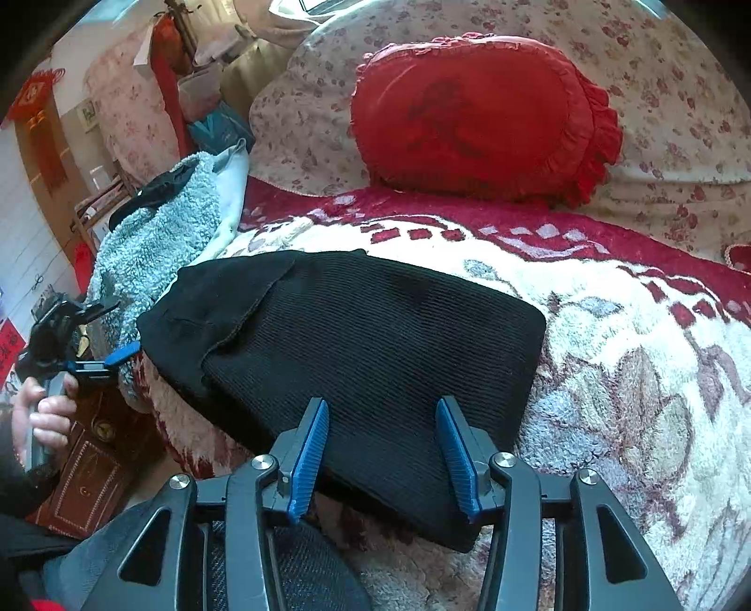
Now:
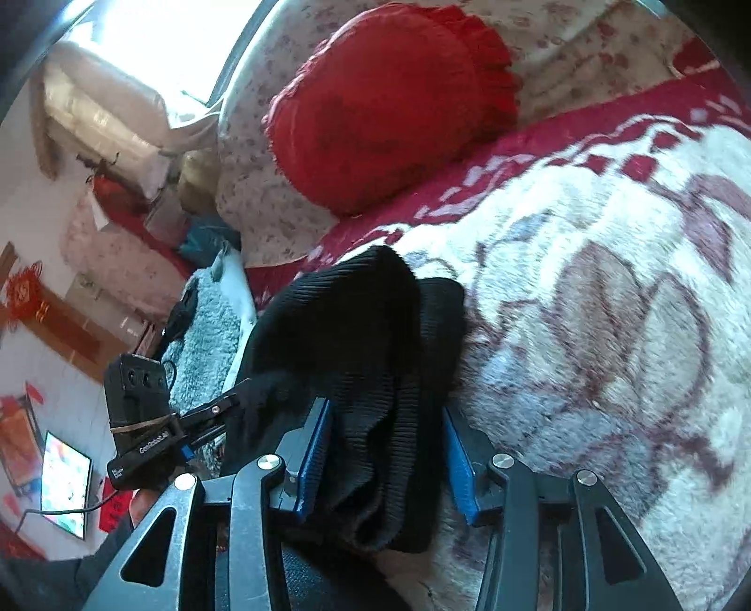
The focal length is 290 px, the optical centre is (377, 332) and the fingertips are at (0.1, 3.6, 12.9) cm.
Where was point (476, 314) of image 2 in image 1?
[546, 352]
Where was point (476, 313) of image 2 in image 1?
[546, 351]
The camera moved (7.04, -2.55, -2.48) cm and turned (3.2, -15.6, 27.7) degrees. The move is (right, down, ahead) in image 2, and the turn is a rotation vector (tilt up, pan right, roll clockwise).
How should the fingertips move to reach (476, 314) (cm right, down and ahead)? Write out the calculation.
Match in image 1: (546, 352)
Lens distortion: too large to triangulate
Depth ≈ 13.4 cm
Right of the camera ≈ 4.8 cm
Down from the camera ≈ -0.9 cm
Offset = (right, down, depth) - fingertips = (4.8, -0.9, 13.4) - (0.1, 3.6, 12.9) = (4.7, -4.5, 0.5) cm
Would the fingertips close on that exact spot? no
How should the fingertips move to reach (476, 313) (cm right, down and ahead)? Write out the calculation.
Match in image 1: (546, 351)
Lens distortion: too large to triangulate
Depth ≈ 13.4 cm
Right of the camera ≈ 4.8 cm
Down from the camera ≈ -0.9 cm
Offset = (right, down, depth) - fingertips = (4.8, -0.9, 13.4) - (0.1, 3.6, 12.9) = (4.7, -4.5, 0.5) cm
Would the fingertips close on that exact spot? no
